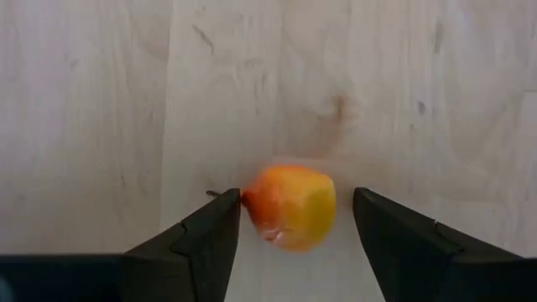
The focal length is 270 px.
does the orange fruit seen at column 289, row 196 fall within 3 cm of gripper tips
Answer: yes
